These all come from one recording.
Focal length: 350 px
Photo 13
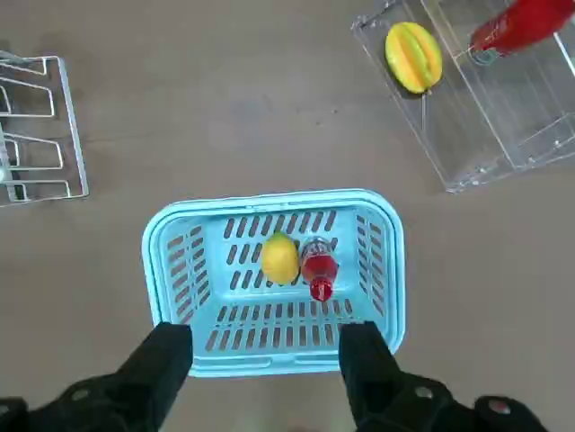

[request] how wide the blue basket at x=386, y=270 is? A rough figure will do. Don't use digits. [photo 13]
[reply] thirteen inches
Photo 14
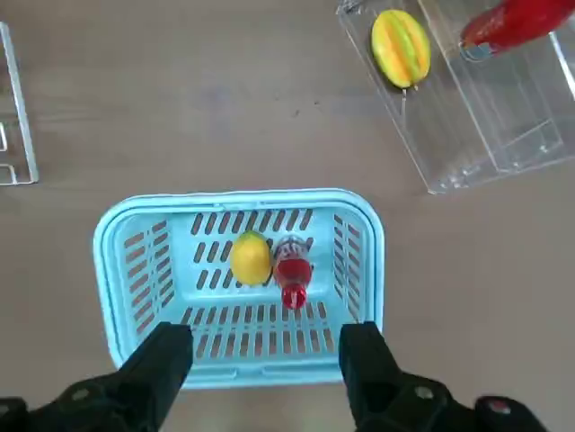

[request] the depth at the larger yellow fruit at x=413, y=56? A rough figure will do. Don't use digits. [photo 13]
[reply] nineteen inches
